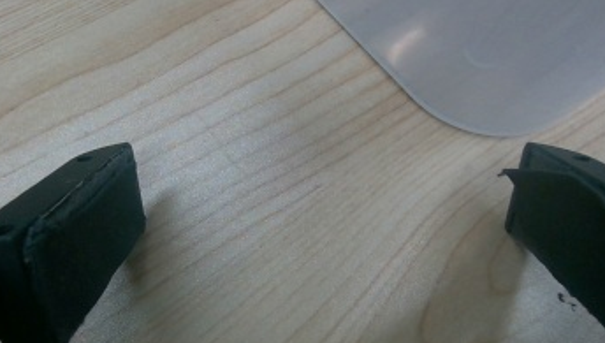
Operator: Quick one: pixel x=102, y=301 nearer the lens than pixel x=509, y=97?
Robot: Yes
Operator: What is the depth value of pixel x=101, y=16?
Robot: 4.7 inches
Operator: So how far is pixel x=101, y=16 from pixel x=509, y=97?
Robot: 5.1 inches
